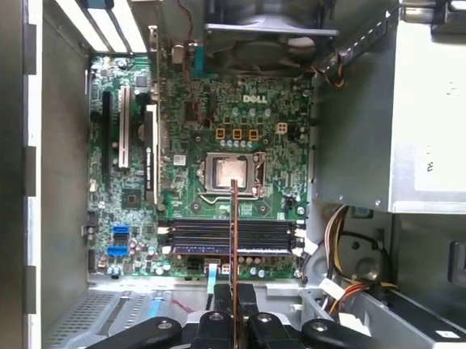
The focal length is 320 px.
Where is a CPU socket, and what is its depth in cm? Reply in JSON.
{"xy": [221, 168], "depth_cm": 35.4}
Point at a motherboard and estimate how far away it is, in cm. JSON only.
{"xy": [178, 129], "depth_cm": 35.6}
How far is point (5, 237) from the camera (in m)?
0.201
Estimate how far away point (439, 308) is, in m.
0.286
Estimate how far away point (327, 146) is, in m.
0.331
